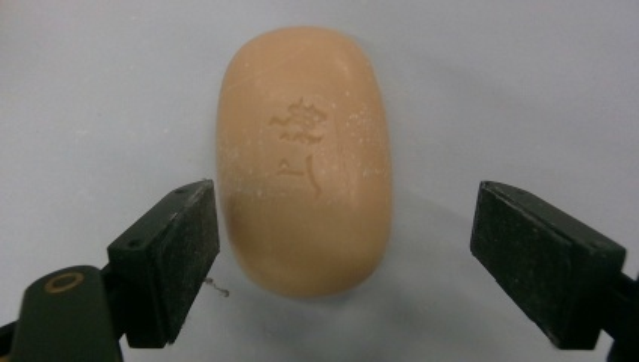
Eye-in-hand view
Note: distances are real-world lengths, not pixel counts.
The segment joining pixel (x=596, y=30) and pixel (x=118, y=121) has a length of 18.7 cm.
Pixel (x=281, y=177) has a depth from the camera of 9.8 cm.
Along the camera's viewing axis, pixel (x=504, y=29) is 12.4 cm out.
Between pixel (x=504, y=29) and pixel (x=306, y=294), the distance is 12.1 cm.
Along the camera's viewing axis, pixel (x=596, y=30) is 12.2 cm out.
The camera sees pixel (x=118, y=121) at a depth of 13.1 cm.
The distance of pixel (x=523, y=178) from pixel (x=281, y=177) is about 8.9 cm.
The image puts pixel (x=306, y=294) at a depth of 10.5 cm.
